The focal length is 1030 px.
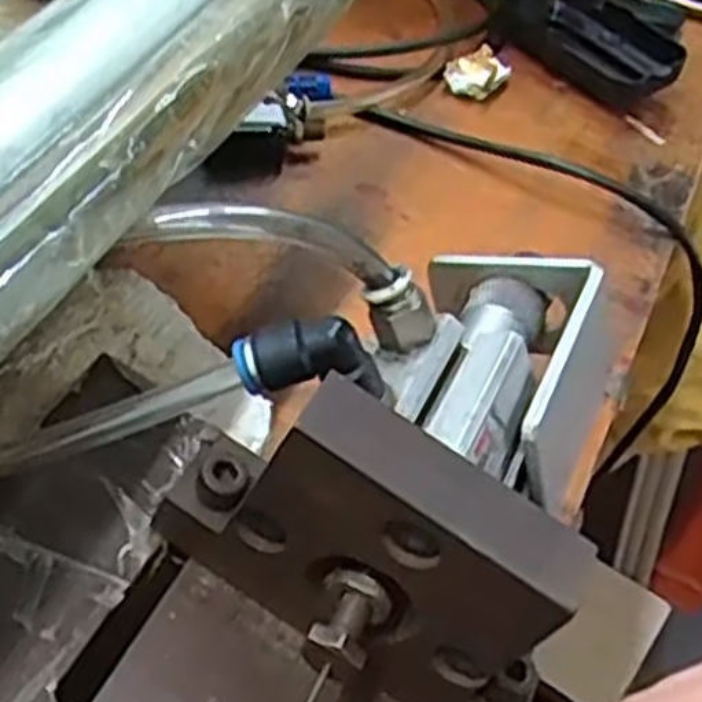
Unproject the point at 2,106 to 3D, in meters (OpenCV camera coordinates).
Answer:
(-0.075, -0.053, 0.217)

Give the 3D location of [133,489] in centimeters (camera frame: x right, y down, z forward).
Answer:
(-5.8, 3.7, 27.3)

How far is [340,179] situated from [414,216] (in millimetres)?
41

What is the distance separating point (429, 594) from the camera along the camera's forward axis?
0.235m

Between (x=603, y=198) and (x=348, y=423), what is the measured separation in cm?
29.7

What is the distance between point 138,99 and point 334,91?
0.283 metres

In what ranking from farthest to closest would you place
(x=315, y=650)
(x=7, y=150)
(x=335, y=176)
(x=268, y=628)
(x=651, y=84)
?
(x=651, y=84) → (x=335, y=176) → (x=268, y=628) → (x=315, y=650) → (x=7, y=150)

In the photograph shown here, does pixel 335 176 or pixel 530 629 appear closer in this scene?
pixel 530 629

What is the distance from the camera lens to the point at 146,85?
246mm

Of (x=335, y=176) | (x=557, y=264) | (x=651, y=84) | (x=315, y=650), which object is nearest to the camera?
(x=315, y=650)

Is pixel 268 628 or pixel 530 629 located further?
pixel 268 628

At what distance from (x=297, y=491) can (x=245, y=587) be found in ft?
0.165

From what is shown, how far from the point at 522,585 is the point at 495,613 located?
0.041ft

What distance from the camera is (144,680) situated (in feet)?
0.806

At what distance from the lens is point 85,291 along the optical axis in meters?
0.323

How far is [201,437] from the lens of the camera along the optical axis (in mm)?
288

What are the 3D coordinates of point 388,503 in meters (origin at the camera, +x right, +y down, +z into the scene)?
(0.008, 0.032, 0.221)

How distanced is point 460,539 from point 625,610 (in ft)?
2.623

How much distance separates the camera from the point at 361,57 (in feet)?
1.803

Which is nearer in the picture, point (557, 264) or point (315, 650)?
point (315, 650)

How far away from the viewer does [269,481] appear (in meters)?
0.234

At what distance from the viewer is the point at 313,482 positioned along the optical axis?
226 mm

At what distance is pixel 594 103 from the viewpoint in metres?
0.549
